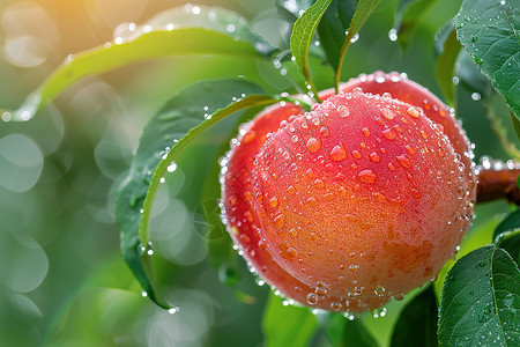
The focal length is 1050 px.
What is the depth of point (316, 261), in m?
0.301
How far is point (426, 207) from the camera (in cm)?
29.7
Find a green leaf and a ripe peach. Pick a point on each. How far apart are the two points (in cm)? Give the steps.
Green leaf: at (162, 161), depth ≈ 30.6 cm
Ripe peach: at (348, 196), depth ≈ 29.5 cm
Gap across the image ≈ 5.4 cm
Depth gap = 30.6 - 29.5 = 1.1 cm
Straight-line distance = √(gap across the image² + depth gap²) = √(5.4² + 1.1²) = 5.5 cm
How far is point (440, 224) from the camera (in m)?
0.302
